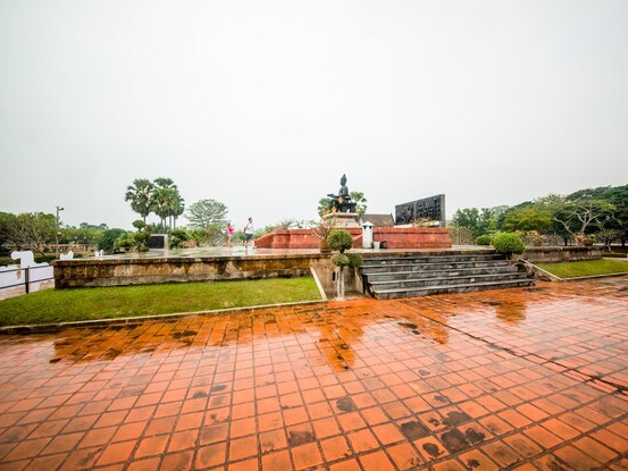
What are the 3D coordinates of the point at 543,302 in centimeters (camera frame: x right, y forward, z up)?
(561, 614, -164)

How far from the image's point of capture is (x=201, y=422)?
8.18 ft

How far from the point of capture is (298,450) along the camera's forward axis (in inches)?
82.3

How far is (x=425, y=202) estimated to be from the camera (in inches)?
637

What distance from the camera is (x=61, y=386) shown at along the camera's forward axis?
328 cm

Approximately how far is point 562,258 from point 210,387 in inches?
572

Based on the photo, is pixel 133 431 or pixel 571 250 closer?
pixel 133 431

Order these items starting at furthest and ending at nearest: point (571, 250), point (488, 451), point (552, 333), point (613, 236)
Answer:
point (613, 236)
point (571, 250)
point (552, 333)
point (488, 451)

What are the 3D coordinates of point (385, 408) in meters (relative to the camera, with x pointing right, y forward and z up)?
(0.70, 2.53, -1.67)

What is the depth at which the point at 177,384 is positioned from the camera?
126 inches

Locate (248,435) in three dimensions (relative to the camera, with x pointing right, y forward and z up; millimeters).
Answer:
(-545, 2300, -1699)

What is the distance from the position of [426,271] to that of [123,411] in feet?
25.0

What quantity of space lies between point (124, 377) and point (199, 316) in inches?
95.7

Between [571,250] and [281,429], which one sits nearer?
[281,429]

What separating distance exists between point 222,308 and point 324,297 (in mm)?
2380

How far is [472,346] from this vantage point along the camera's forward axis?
3.79 m

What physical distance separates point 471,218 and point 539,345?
184ft

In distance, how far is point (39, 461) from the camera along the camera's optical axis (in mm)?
2143

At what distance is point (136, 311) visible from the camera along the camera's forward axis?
5.87 meters

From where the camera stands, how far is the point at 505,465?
179cm

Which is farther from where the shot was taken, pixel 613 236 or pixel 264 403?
pixel 613 236

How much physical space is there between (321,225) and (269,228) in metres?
13.6

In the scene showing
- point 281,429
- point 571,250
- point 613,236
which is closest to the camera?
point 281,429
